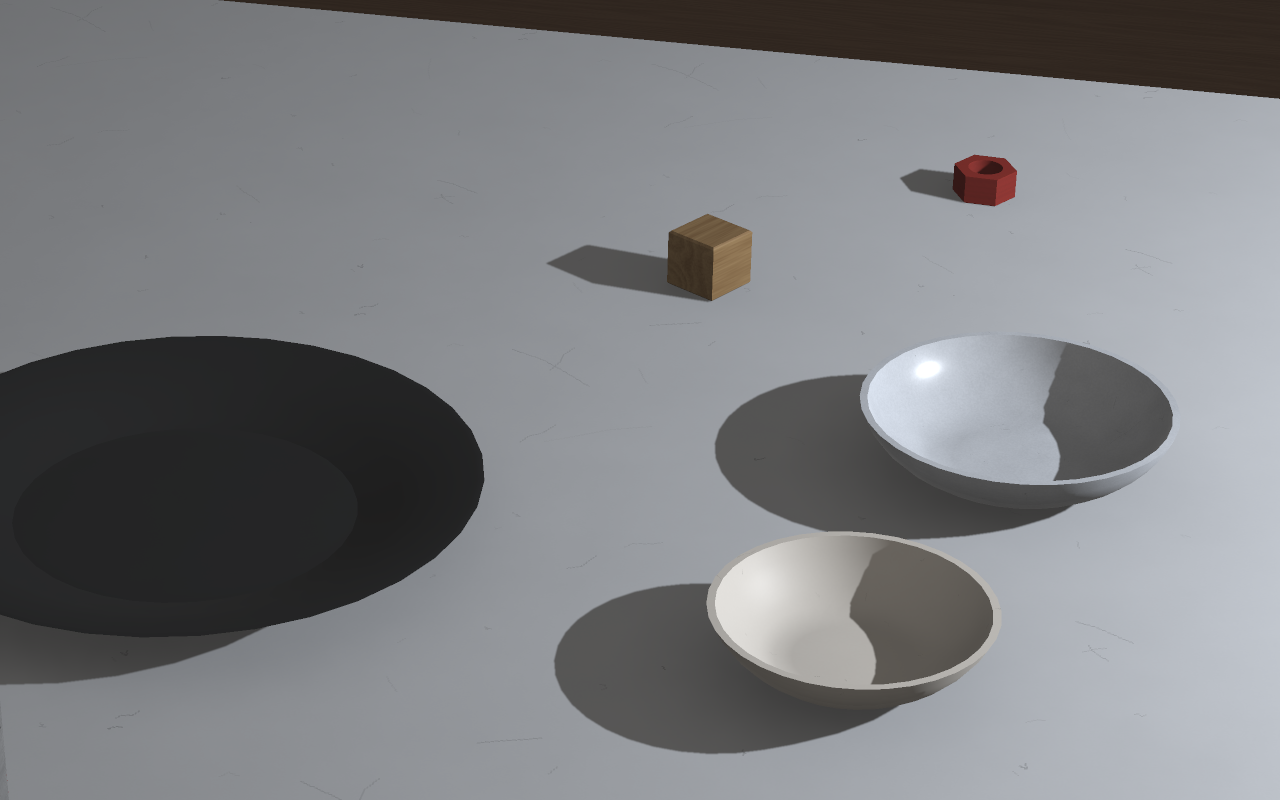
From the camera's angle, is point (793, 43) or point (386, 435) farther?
point (793, 43)

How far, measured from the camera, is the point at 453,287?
141.1 cm

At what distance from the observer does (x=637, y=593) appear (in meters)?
1.192

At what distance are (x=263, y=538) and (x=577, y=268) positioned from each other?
0.885ft

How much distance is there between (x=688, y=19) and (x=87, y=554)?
294.8 cm

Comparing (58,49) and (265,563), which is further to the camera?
(58,49)

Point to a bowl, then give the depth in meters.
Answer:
[853, 618], 1.172 meters

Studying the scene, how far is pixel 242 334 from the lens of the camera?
136.7cm

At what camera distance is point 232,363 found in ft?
4.298

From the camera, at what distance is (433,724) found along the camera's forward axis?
111.4 centimetres

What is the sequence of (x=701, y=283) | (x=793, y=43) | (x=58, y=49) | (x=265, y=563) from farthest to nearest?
(x=793, y=43)
(x=58, y=49)
(x=701, y=283)
(x=265, y=563)

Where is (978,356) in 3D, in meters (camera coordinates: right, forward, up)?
(0.139, 1.319, 0.018)

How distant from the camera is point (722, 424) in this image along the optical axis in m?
1.307

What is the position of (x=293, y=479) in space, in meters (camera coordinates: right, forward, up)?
(-0.135, 1.252, -0.031)

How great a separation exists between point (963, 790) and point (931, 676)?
0.135 feet

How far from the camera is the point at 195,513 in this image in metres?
1.228

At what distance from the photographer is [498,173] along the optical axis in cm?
151.7

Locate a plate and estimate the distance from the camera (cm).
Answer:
(219, 484), 124.8 cm

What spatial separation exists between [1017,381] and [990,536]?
0.346 ft
